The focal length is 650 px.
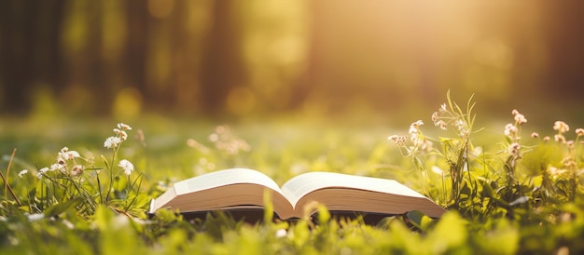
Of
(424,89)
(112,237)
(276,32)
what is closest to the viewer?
(112,237)

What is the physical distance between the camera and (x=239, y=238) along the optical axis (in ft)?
5.74

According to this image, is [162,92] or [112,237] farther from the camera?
[162,92]

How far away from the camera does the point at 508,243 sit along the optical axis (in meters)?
1.61

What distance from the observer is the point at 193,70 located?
55.1 ft

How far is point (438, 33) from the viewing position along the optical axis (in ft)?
63.4

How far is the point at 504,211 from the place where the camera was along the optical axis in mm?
2266

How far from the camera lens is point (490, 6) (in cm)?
1898

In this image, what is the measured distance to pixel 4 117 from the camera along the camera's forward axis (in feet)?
39.1

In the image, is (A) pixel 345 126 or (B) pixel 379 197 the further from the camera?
(A) pixel 345 126

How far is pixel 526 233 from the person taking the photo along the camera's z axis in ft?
5.99

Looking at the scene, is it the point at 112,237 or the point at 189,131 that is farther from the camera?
the point at 189,131

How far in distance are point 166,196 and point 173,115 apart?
11.5 m

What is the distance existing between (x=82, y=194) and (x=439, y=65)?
57.1 ft

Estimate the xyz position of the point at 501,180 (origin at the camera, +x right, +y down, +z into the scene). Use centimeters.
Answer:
(81, 20, 250)

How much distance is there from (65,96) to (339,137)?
1032 centimetres

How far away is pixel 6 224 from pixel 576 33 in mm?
16321

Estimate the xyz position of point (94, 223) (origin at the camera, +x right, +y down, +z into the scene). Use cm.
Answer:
(-63, 31, 206)

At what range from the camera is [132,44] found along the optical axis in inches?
650

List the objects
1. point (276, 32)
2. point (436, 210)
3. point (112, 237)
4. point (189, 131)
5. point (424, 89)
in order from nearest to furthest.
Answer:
1. point (112, 237)
2. point (436, 210)
3. point (189, 131)
4. point (424, 89)
5. point (276, 32)

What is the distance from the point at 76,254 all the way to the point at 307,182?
104cm

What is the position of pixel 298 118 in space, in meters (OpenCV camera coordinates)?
(0.13, -0.19, 14.09)

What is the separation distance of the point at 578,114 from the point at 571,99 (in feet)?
16.9
